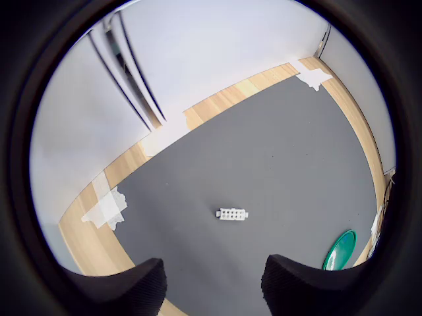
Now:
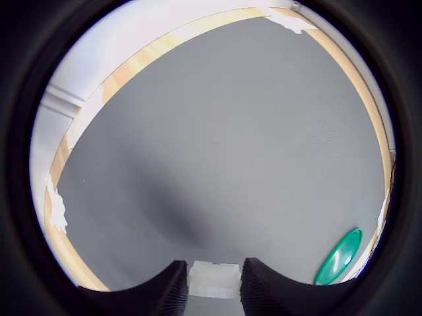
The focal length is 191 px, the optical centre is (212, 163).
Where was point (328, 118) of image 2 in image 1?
[330, 156]
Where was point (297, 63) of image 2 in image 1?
[316, 119]
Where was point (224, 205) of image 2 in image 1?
[272, 204]
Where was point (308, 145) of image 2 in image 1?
[317, 173]
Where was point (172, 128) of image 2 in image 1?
[246, 157]
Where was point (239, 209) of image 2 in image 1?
[279, 207]
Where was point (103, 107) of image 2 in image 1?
[191, 132]
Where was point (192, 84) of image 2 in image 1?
[257, 132]
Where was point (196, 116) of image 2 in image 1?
[260, 152]
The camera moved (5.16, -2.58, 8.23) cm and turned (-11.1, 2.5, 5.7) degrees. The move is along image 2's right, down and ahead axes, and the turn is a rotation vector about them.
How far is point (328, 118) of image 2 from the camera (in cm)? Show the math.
Match in image 1: (330, 156)
Lens distortion: too large to triangulate
Estimated depth ~ 12.0 cm
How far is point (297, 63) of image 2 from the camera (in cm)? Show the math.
Match in image 1: (316, 119)
Lens distortion: too large to triangulate
Estimated depth ~ 12.1 cm
